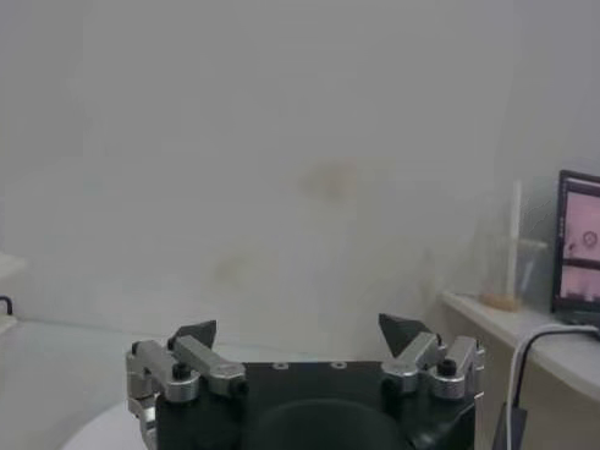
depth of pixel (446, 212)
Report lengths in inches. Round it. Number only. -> 29
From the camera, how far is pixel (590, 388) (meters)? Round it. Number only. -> 0.43
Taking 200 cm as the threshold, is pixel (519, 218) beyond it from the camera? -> Nope
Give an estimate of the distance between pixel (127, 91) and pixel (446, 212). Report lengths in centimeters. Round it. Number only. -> 59
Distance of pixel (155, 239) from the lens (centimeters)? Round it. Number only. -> 68
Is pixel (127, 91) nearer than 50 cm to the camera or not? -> Nope
